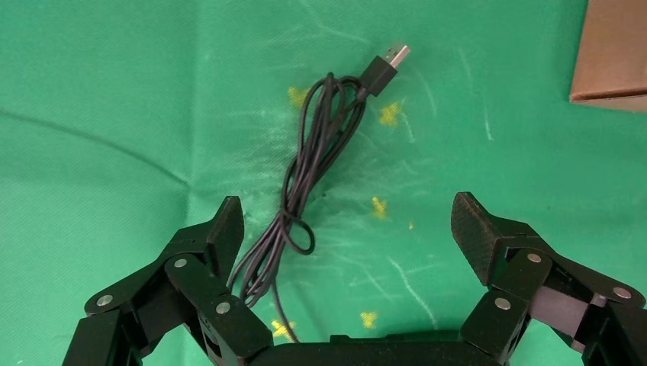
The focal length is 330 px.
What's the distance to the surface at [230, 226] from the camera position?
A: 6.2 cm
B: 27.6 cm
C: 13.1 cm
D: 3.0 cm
C
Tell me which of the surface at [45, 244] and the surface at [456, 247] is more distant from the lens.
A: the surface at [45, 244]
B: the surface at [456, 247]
B
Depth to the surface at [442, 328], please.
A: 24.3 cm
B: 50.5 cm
A
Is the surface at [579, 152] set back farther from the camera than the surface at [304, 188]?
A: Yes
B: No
A
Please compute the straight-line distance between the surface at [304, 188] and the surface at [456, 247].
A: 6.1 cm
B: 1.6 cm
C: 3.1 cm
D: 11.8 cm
D
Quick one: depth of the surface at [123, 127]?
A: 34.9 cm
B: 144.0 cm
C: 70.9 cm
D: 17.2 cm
D
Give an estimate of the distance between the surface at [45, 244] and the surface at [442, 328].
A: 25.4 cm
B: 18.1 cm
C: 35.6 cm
A
